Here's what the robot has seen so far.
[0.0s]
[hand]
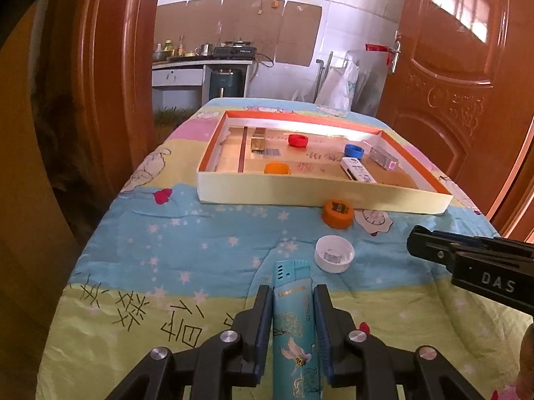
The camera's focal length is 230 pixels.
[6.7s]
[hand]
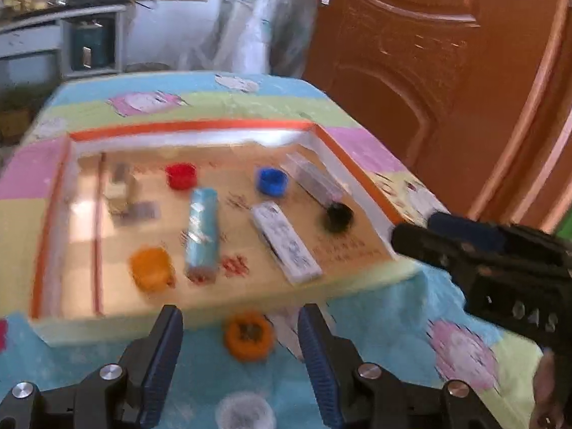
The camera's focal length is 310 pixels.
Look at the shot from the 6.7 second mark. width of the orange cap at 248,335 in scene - 3.3 cm
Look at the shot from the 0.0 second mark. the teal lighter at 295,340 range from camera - 10.2 cm
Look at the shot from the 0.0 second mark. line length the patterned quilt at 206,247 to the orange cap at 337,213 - 11.8 cm
